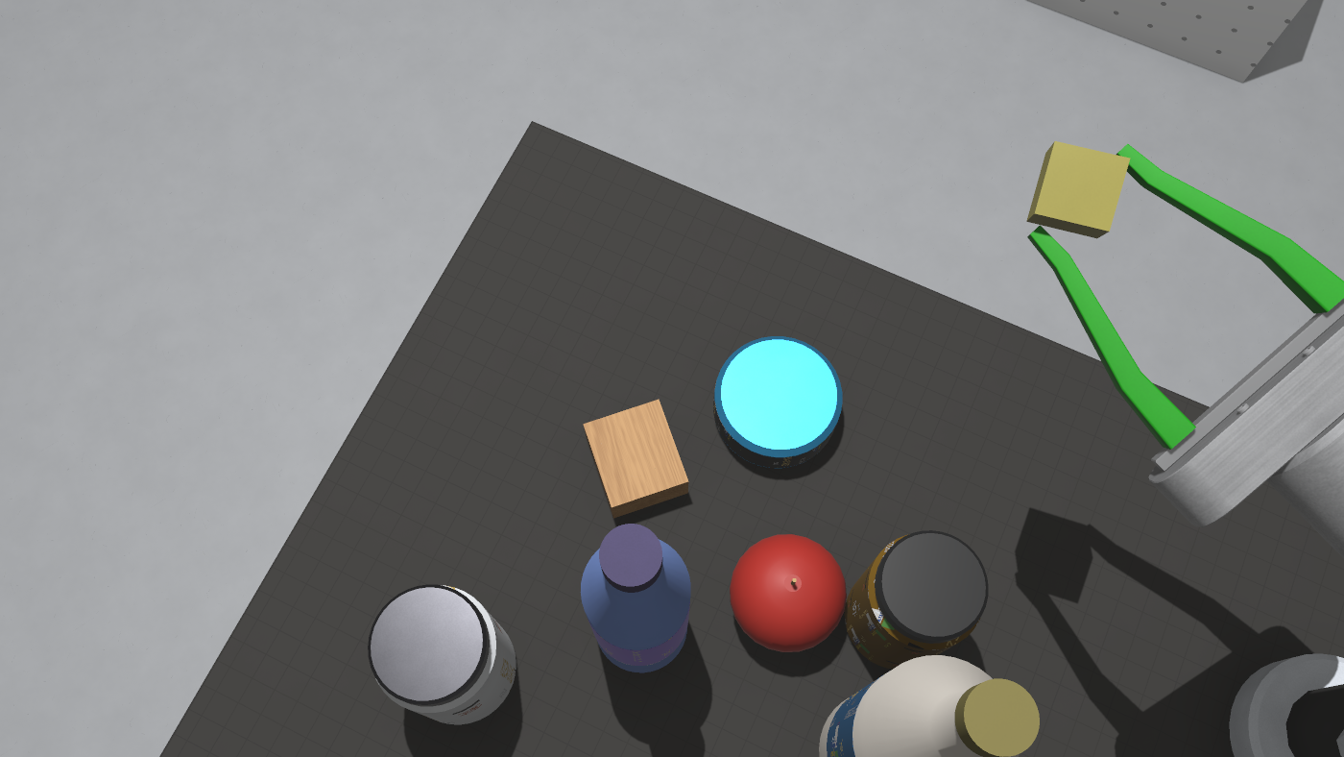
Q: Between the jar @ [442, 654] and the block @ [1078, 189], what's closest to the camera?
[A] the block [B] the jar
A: A
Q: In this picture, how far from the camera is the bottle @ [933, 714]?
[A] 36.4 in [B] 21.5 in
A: B
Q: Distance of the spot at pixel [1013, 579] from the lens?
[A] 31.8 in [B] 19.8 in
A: A
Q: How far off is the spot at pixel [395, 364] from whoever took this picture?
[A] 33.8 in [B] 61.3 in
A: A
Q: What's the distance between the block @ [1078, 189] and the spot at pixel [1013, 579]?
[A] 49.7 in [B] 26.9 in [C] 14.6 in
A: C
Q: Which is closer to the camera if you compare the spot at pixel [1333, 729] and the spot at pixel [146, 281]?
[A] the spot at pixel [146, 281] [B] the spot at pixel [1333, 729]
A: B
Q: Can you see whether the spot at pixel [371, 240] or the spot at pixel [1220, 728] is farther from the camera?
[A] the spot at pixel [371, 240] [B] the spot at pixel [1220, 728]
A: A
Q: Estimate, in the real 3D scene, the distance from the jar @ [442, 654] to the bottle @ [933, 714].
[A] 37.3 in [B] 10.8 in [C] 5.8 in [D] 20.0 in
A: B
